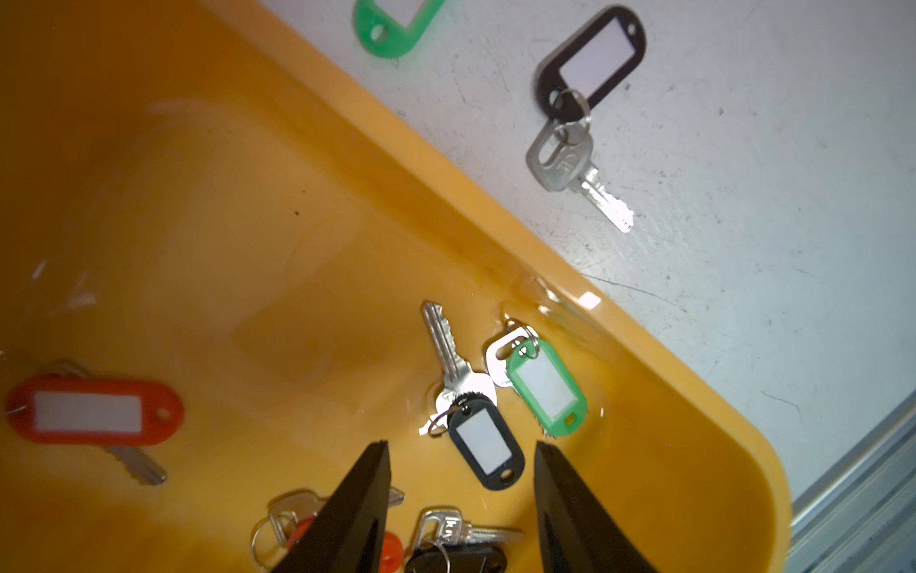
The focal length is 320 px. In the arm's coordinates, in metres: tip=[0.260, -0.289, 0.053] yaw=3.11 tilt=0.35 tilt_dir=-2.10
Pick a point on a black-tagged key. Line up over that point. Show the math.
Black-tagged key: pixel (478, 430)
Spot straight below the gripper: (444, 398)
Error right in the image ≈ 0.013 m
Error up in the image ≈ -0.014 m
Image right, in the arm's axes = (cos(yaw), sin(yaw)) = (cos(3.11), sin(3.11)) = (-1.000, 0.032)
Image up, in the arm's axes = (-sin(yaw), cos(yaw)) = (-0.032, -1.000)
Move = error right × image right + error up × image up = 0.013 × (-1.000, 0.032) + (-0.014) × (-0.032, -1.000) = (-0.013, 0.014) m
New position = tip + move = (0.260, -0.289) + (-0.013, 0.014) = (0.247, -0.275) m
Distance to move = √((-0.013)² + 0.014²) = 0.019 m
Lined up before the move (within 0.02 m)? 0.019 < 0.02, so yes
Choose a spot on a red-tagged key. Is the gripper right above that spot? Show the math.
Red-tagged key: pixel (90, 424)
Spot straight below the gripper: (444, 398)
Error right in the image ≈ -0.120 m
Error up in the image ≈ 0.004 m
Image right, in the arm's axes = (cos(yaw), sin(yaw)) = (cos(3.11), sin(3.11)) = (-1.000, 0.032)
Image up, in the arm's axes = (-sin(yaw), cos(yaw)) = (-0.032, -1.000)
Move = error right × image right + error up × image up = -0.120 × (-1.000, 0.032) + 0.004 × (-0.032, -1.000) = (0.120, -0.008) m
New position = tip + move = (0.260, -0.289) + (0.120, -0.008) = (0.380, -0.297) m
Distance to move = √(0.120² + (-0.008)²) = 0.120 m
Lined up (within 0.02 m)? 0.120 ≥ 0.02, so no
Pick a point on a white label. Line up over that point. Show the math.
White label: pixel (596, 62)
Spot straight below the gripper: (444, 398)
Error right in the image ≈ 0.058 m
Error up in the image ≈ 0.121 m
Image right, in the arm's axes = (cos(yaw), sin(yaw)) = (cos(3.11), sin(3.11)) = (-1.000, 0.032)
Image up, in the arm's axes = (-sin(yaw), cos(yaw)) = (-0.032, -1.000)
Move = error right × image right + error up × image up = 0.058 × (-1.000, 0.032) + 0.121 × (-0.032, -1.000) = (-0.062, -0.119) m
New position = tip + move = (0.260, -0.289) + (-0.062, -0.119) = (0.198, -0.408) m
Distance to move = √((-0.062)² + (-0.119)²) = 0.134 m
Lined up before the move (within 0.02 m)? 0.134 ≥ 0.02, so no
